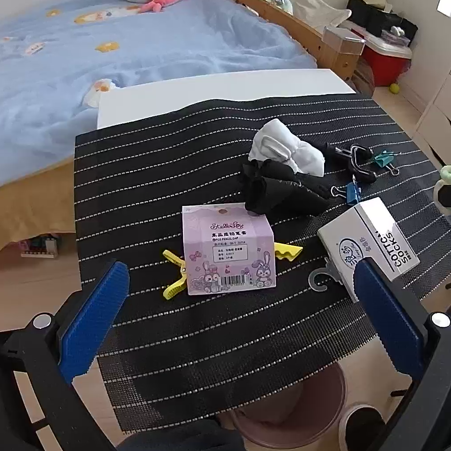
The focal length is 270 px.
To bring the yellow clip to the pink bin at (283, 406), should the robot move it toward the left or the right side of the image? Right.
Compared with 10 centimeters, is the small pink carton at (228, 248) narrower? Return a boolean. True
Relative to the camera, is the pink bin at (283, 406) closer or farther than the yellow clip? Farther.
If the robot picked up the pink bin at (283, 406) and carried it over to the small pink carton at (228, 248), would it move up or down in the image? Up.
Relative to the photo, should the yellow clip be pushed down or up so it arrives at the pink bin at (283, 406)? Down.
